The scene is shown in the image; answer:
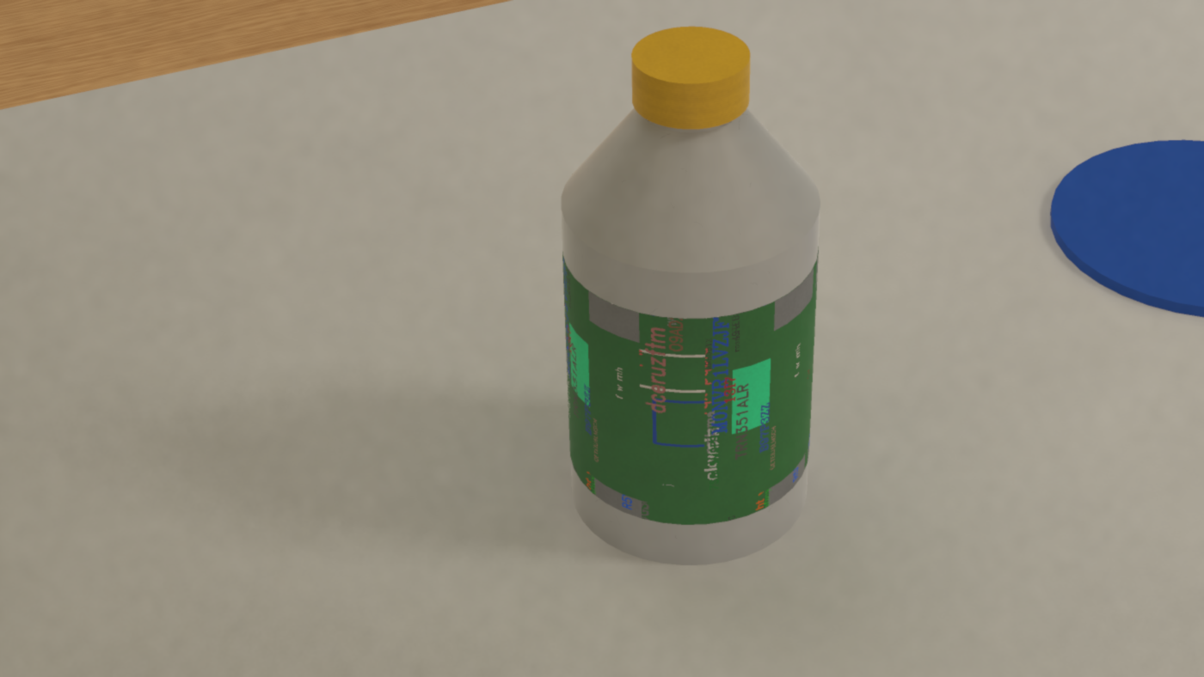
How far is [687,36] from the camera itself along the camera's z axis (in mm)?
545

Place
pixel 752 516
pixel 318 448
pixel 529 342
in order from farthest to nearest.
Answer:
pixel 529 342
pixel 318 448
pixel 752 516

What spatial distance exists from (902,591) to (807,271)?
0.095 m

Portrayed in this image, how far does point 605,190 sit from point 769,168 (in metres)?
0.042

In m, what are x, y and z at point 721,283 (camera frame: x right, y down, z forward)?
(0.030, -0.014, 0.538)

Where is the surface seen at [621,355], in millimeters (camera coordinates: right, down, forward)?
(5, 4, 558)

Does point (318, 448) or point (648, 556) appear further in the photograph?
point (318, 448)

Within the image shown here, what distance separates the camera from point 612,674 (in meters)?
0.560

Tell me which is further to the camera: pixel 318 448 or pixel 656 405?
pixel 318 448

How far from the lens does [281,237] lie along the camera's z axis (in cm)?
73.2

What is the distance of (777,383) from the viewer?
1.860 feet

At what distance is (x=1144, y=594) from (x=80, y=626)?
0.289 metres

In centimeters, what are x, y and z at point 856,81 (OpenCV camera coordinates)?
(9.7, -9.8, 81.1)

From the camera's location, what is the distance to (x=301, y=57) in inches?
32.91

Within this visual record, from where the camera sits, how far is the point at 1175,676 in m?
0.556

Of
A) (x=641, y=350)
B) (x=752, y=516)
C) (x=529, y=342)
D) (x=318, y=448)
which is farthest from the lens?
(x=529, y=342)

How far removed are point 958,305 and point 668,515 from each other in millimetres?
157

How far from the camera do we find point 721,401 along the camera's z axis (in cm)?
56.1

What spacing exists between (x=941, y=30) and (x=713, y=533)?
0.326 metres

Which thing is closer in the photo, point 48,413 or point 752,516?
point 752,516

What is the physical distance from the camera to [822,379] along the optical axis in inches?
26.04

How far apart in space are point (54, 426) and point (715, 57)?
0.246 metres

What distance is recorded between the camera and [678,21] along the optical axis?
853 millimetres
